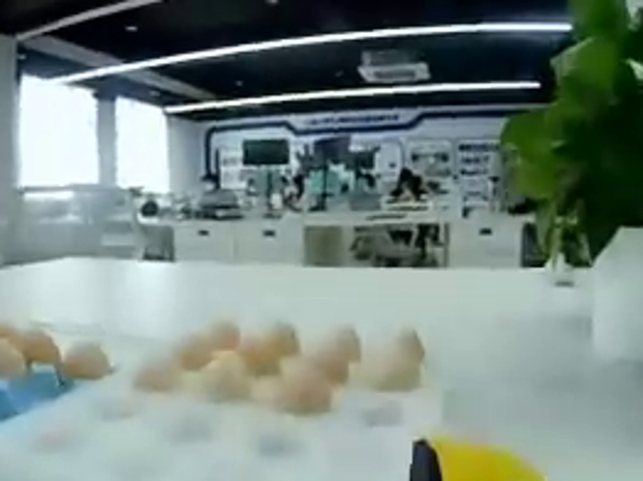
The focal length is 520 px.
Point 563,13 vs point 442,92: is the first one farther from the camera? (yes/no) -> No.
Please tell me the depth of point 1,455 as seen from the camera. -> 0.21 meters.
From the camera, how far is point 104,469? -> 0.22 meters.
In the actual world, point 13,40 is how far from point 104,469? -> 5.23 meters.
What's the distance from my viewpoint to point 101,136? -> 5.19 meters.
